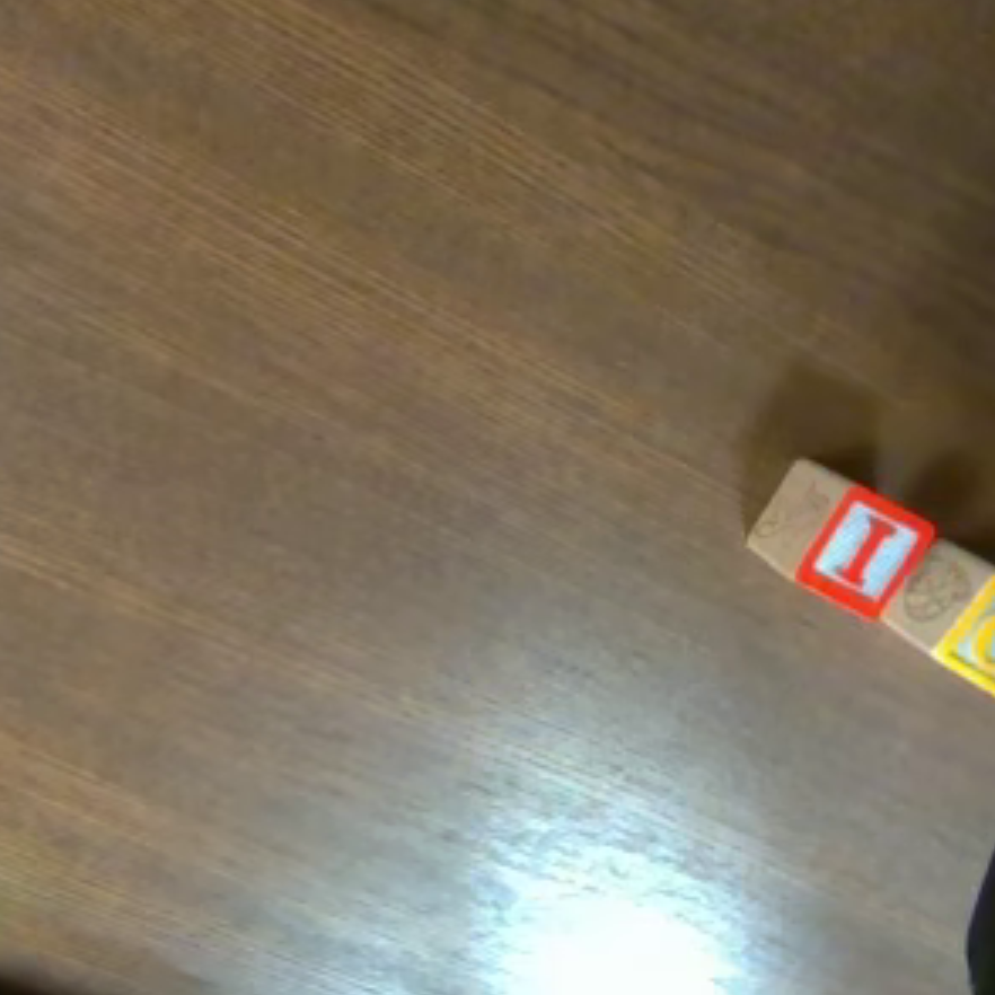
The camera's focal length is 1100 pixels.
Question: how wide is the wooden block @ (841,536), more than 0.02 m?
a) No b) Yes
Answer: b) Yes

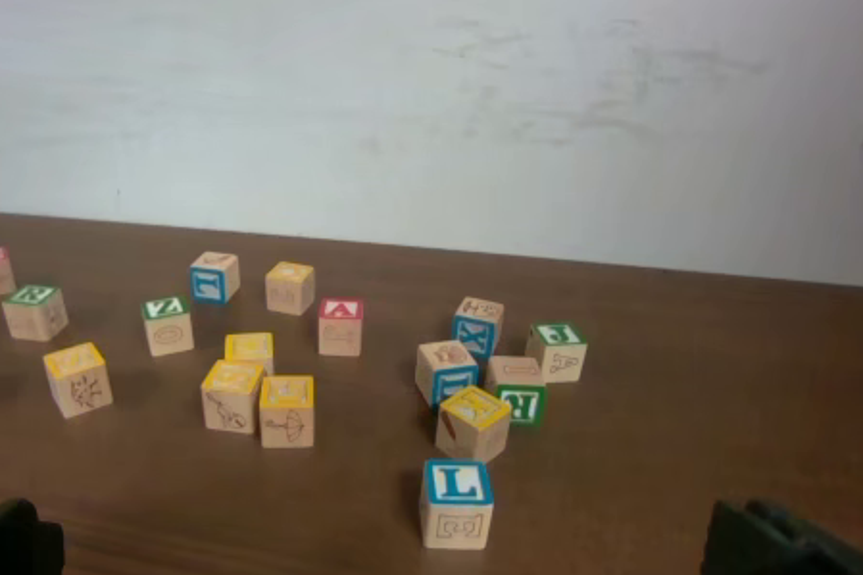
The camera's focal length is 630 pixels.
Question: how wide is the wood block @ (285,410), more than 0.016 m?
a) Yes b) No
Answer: a) Yes

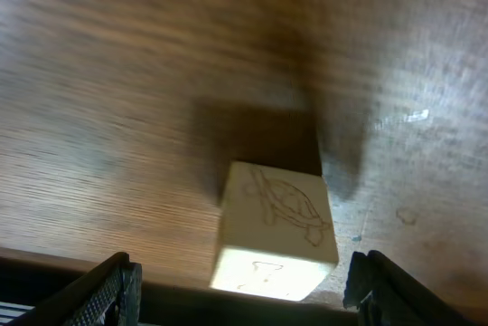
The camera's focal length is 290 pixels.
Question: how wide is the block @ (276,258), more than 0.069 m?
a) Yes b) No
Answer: b) No

